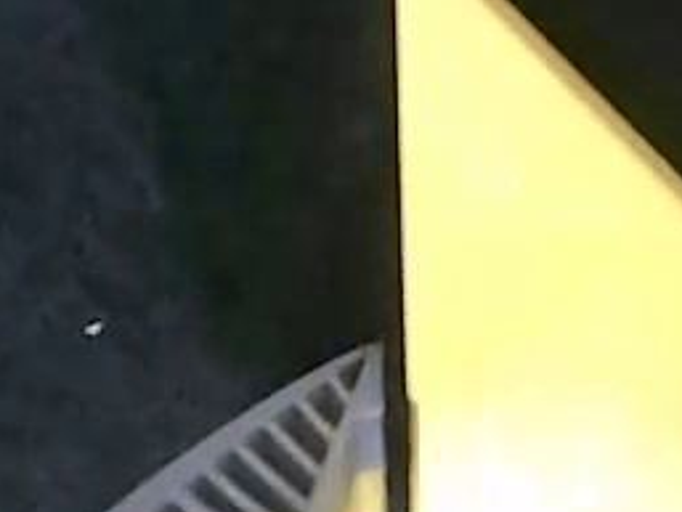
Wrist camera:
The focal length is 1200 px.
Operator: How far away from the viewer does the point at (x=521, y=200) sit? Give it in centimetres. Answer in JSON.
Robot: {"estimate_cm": 10.4}
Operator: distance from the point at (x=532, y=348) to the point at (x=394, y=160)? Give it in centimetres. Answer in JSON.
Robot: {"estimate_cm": 2.1}
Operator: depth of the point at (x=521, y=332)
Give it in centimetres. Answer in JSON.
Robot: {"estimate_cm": 10.7}
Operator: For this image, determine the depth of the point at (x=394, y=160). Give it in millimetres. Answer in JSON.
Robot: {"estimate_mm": 107}
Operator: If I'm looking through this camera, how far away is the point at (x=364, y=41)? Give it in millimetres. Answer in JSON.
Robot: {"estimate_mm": 102}
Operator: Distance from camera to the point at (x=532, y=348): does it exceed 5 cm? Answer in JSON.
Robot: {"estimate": true}
